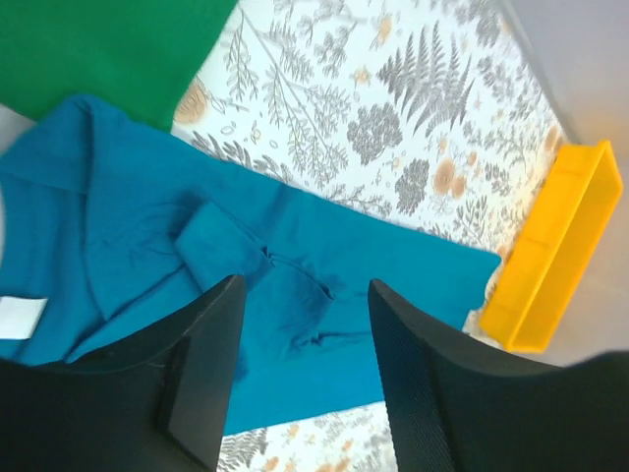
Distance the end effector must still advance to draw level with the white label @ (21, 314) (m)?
0.020 m
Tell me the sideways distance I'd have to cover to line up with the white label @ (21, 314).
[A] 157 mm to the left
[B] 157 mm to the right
A
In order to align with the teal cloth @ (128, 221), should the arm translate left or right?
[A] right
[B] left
B
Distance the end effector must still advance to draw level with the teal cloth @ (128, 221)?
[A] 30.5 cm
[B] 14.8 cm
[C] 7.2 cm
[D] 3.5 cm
C
